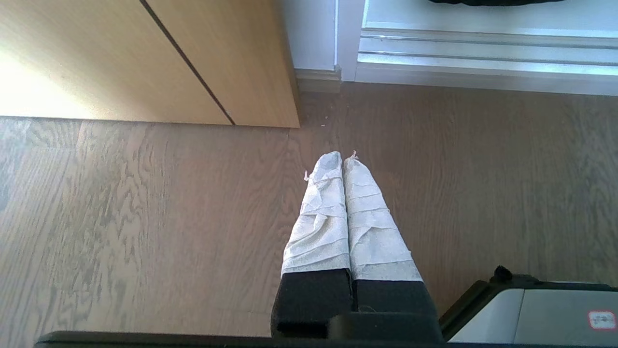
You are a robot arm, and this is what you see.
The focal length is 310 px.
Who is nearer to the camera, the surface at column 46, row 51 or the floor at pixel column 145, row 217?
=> surface at column 46, row 51
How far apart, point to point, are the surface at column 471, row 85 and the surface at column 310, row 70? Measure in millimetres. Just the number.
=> 388
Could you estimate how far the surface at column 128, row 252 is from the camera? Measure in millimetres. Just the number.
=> 707
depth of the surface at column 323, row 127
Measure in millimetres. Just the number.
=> 750
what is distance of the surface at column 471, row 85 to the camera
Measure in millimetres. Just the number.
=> 750
